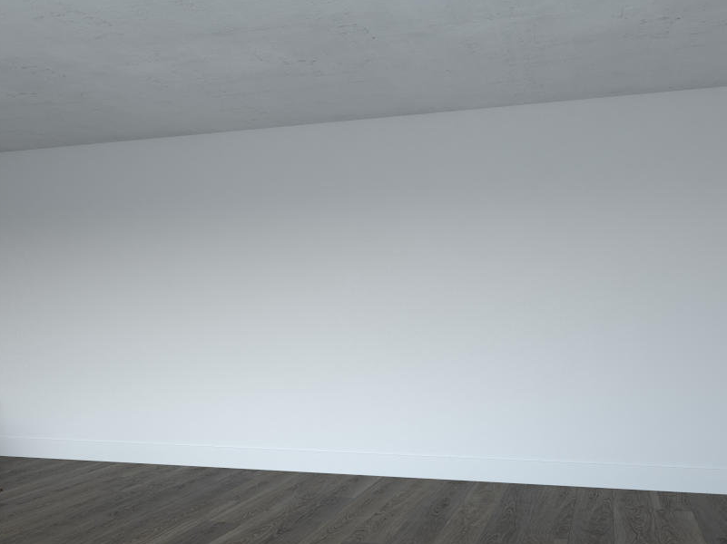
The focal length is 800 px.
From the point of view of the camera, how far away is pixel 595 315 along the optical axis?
264 inches

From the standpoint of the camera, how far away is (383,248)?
726 cm

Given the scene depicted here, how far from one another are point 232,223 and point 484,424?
3.00 m

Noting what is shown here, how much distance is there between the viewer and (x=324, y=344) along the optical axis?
7387 millimetres

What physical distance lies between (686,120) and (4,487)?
648cm

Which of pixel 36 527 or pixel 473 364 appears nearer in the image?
pixel 36 527

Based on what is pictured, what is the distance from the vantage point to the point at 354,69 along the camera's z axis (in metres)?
5.83

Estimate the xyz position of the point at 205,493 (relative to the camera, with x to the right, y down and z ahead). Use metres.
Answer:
(-1.29, 1.81, 6.54)

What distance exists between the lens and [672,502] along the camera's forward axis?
612cm

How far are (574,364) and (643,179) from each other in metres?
1.63

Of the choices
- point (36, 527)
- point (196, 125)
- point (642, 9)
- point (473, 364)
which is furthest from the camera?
point (196, 125)

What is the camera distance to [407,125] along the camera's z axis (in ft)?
23.8

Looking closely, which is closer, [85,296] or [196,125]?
[196,125]

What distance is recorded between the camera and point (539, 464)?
678 centimetres

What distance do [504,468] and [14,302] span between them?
528 cm

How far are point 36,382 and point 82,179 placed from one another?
2162mm

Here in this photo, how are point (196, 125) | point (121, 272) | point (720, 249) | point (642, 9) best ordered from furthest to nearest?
point (121, 272)
point (196, 125)
point (720, 249)
point (642, 9)

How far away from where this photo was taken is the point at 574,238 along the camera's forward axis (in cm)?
678

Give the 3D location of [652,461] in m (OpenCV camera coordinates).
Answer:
(2.32, 1.53, 6.54)

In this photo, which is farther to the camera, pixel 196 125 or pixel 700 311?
pixel 196 125

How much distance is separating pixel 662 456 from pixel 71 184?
617cm

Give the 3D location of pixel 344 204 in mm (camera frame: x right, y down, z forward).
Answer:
(-176, -621, 7386)

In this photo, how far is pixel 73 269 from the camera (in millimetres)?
8206
